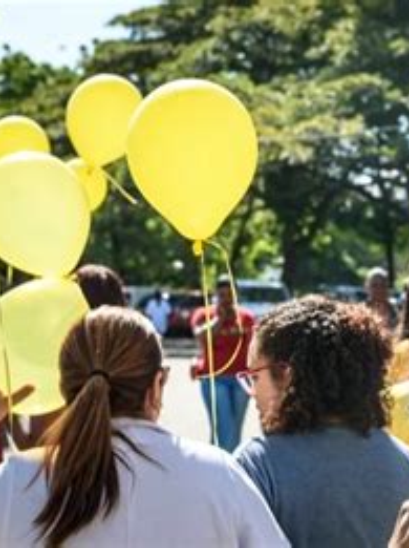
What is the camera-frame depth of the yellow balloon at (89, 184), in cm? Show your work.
Edge pixels: (75, 157), (100, 206)
Physical size across the line of sight ≈ 24.5 cm
Apparent size = sqrt((100 - 75)^2 + (206 - 157)^2) = 55 px
Focal length ≈ 1550 px
Depth = focal length * physical size / apparent size = 1550 * 24.5 / 55 = 690.5 cm
